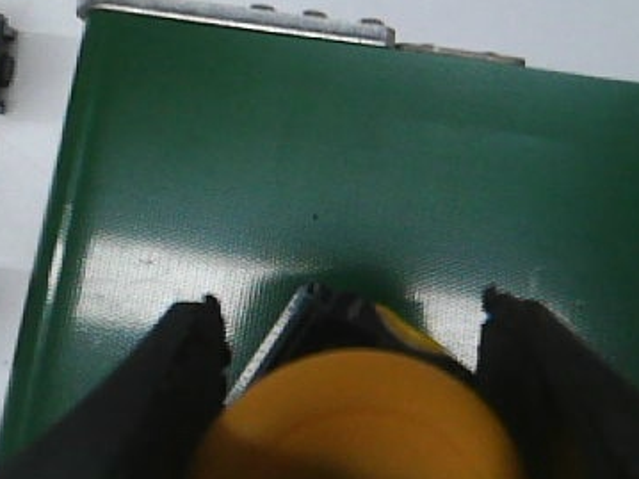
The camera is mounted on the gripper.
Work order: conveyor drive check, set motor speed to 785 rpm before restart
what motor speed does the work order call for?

785 rpm

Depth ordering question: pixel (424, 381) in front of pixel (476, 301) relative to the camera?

yes

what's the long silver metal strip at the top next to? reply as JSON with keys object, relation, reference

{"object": "silver metal strip", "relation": "next to", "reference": "green surface"}

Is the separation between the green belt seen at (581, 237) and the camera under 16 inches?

yes

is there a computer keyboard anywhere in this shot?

No, there is no keyboard in view.

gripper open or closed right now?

The gripper is open, with its two dark fingers spread apart.

